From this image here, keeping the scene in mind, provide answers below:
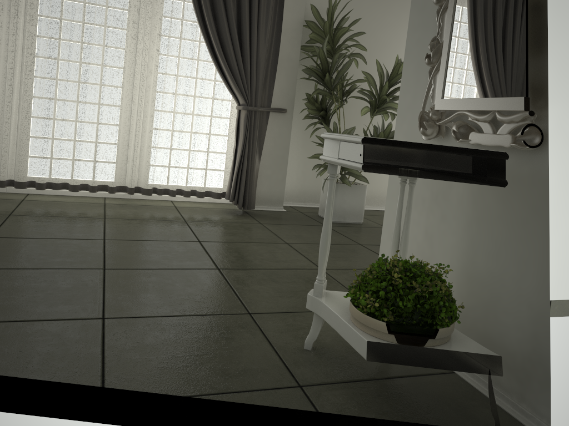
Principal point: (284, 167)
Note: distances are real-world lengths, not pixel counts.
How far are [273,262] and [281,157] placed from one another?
6.15ft

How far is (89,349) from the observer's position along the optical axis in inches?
64.3

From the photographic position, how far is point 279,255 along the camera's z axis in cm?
308

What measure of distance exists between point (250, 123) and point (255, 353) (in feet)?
8.94

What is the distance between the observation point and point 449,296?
1.54 m

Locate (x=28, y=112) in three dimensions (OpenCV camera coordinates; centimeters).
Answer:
(-199, -42, 381)

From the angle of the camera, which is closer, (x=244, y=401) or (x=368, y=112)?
(x=244, y=401)

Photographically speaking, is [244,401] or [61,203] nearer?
[244,401]

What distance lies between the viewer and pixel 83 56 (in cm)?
390

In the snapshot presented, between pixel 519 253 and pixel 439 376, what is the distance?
0.52 m

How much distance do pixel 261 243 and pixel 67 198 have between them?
1914 millimetres

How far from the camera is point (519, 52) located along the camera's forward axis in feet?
5.07

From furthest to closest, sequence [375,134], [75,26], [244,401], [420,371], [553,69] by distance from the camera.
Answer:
[375,134] → [75,26] → [553,69] → [420,371] → [244,401]

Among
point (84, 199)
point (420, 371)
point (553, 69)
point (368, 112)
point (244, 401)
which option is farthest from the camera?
point (368, 112)

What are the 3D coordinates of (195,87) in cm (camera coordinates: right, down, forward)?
(-78, -70, 431)

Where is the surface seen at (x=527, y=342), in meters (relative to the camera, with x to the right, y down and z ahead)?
(0.75, 0.54, 1.51)

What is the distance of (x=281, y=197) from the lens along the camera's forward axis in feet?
15.5

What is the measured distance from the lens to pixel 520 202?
1.58m

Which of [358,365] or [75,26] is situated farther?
[75,26]

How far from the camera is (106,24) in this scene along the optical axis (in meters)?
3.94

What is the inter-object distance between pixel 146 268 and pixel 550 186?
220cm

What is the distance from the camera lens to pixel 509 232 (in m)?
1.61

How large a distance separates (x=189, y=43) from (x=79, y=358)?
10.2 feet
